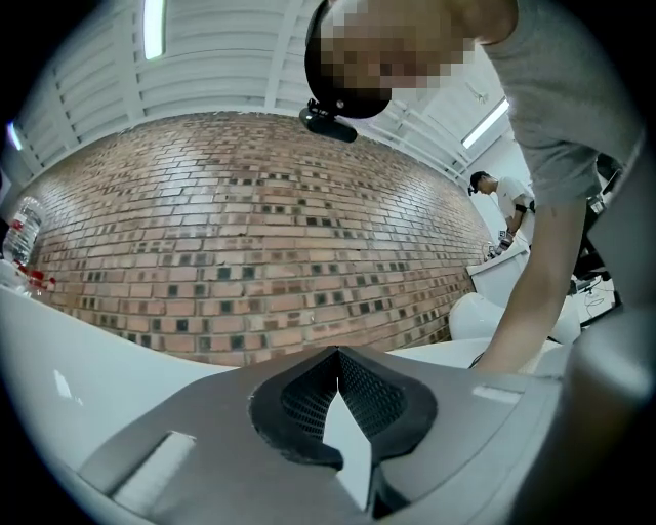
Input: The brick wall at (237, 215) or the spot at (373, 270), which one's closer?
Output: The brick wall at (237, 215) is nearer the lens.
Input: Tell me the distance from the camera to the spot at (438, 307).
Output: Estimated at 31.0 inches.
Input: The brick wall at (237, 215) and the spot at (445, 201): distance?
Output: About 79.3 inches apart.
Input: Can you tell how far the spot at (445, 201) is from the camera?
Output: It's about 58.5 inches away.
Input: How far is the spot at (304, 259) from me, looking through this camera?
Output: 24.4 inches, roughly.
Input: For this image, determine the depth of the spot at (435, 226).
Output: Roughly 44.4 inches from the viewpoint.
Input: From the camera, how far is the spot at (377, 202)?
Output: The depth is 37.4 inches.
